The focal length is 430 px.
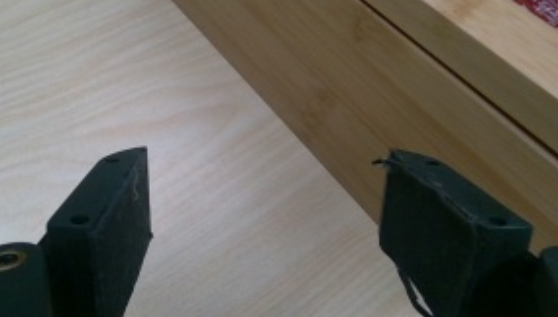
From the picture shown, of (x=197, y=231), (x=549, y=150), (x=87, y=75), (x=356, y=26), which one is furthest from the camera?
(x=87, y=75)

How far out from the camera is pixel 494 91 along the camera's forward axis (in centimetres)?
11.7

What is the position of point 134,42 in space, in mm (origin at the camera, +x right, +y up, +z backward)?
(-74, 59, -212)

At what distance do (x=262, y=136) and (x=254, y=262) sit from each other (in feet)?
0.19

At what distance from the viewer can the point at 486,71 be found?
0.379 feet

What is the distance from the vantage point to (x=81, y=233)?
6.5 centimetres

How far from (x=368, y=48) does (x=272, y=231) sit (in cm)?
7.6

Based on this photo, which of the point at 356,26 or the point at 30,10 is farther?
the point at 30,10

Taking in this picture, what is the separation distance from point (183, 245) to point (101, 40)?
11.9cm

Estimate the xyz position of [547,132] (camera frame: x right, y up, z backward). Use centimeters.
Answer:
(6.5, 0.6, -11.1)

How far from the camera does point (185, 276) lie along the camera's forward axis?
0.496 feet

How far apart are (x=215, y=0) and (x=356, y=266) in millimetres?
134

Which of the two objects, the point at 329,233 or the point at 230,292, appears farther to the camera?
the point at 329,233

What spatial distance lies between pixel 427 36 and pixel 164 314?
120 millimetres

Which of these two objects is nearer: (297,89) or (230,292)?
(230,292)

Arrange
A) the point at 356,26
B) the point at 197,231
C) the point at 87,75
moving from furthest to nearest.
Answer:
1. the point at 87,75
2. the point at 197,231
3. the point at 356,26

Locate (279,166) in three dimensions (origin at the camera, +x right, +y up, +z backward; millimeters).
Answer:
(0, -3, -186)

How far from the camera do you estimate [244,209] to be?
0.17 m

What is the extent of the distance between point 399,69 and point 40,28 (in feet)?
0.58

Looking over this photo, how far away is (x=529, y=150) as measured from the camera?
11.5cm

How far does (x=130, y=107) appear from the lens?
0.618 feet

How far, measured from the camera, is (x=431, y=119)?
135 mm

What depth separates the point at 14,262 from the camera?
63 mm
